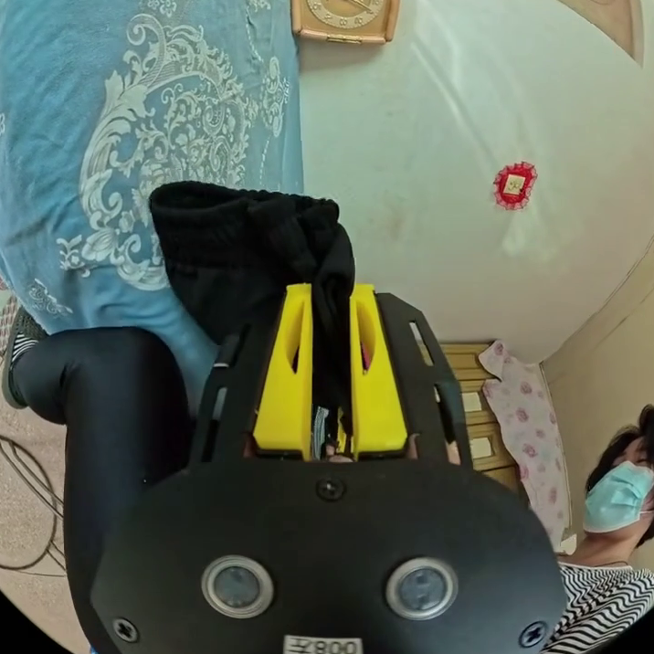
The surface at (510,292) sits 272 cm from the camera.
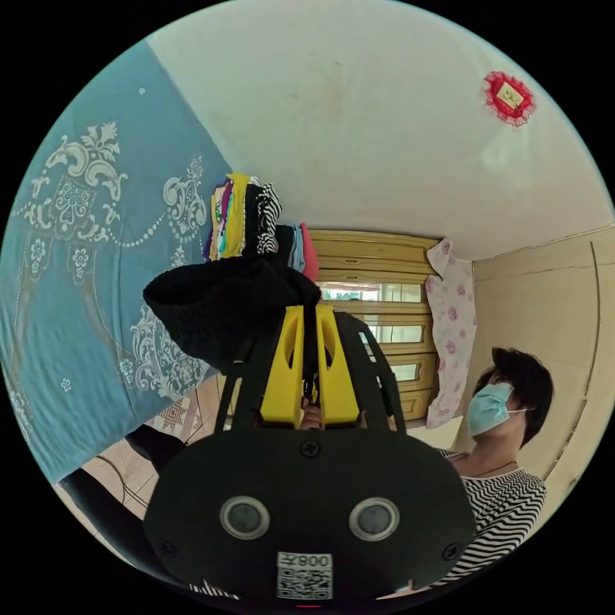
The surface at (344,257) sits 245 cm from the camera.
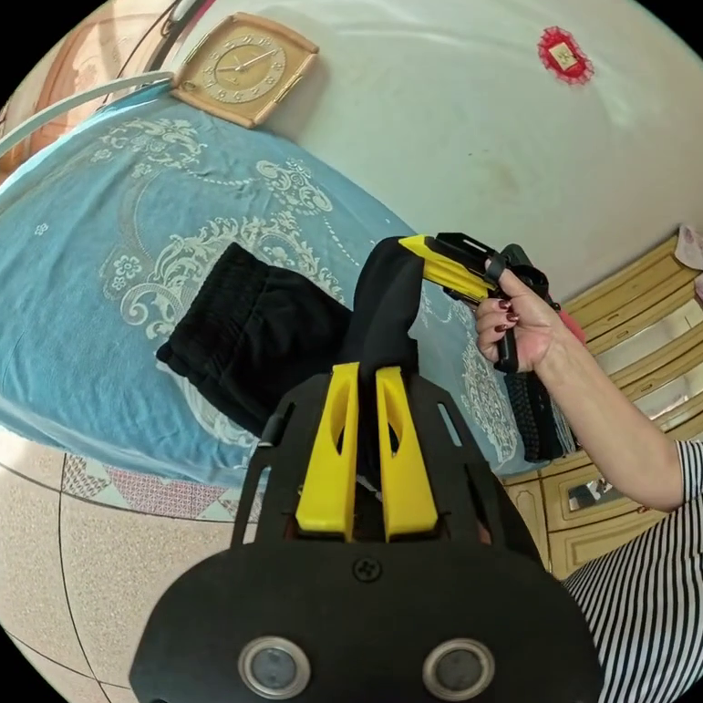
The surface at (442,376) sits 113 cm from the camera.
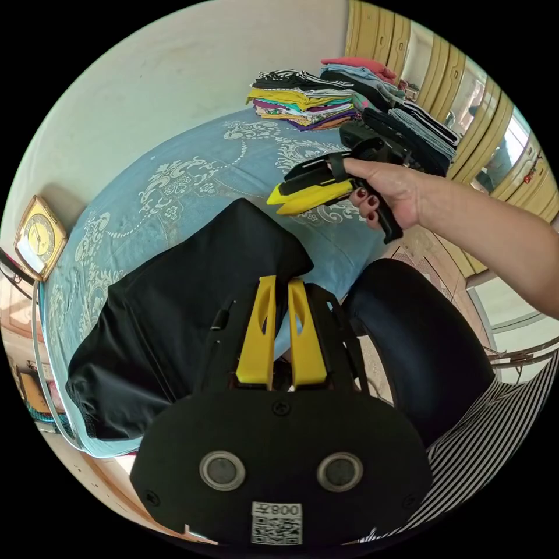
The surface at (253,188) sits 57 cm from the camera.
